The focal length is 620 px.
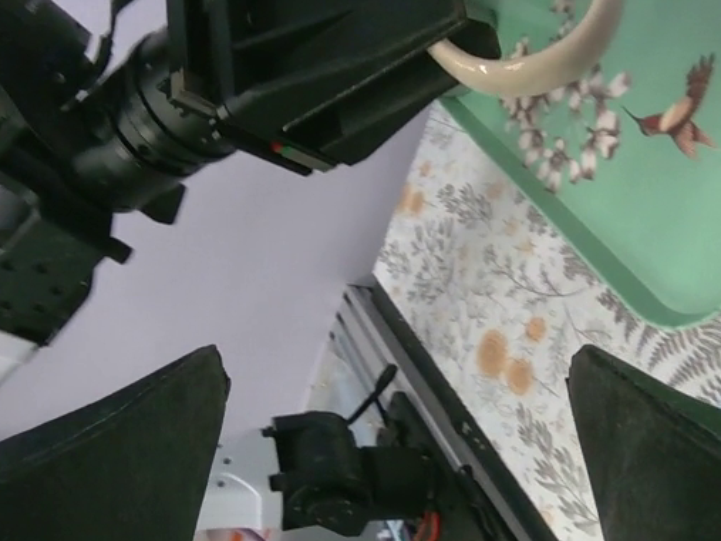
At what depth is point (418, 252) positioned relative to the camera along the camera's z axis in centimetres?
64.2

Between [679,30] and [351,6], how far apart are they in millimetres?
268

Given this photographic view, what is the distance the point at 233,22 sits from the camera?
0.712 ft

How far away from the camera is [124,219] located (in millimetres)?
677

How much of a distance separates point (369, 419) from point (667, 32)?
0.468 meters

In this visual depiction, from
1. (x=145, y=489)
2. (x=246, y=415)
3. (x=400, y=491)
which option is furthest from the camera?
(x=246, y=415)

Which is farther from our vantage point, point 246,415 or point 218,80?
point 246,415

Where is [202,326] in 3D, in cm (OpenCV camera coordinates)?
(-19.2, 6.9, 76.5)

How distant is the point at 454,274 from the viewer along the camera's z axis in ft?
1.878

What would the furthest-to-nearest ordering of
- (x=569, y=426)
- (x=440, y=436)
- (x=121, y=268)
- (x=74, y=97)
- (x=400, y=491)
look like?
(x=121, y=268) → (x=440, y=436) → (x=400, y=491) → (x=569, y=426) → (x=74, y=97)

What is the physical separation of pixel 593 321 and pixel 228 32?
0.983 ft

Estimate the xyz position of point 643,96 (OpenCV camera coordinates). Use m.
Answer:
(0.184, -0.113, 0.390)

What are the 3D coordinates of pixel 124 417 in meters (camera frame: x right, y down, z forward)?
(-0.037, 0.023, 0.099)

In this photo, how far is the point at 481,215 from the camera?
0.545 meters

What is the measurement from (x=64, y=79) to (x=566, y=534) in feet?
1.258

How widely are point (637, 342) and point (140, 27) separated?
522 millimetres

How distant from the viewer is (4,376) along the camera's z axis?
329mm

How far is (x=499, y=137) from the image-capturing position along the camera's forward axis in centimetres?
53.3

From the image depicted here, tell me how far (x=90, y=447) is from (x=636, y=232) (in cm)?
36.2

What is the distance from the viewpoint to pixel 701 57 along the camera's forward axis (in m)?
0.353

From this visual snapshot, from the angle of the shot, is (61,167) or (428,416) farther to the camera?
(428,416)

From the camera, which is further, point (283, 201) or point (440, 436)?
point (283, 201)

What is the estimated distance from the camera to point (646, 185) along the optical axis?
0.377m
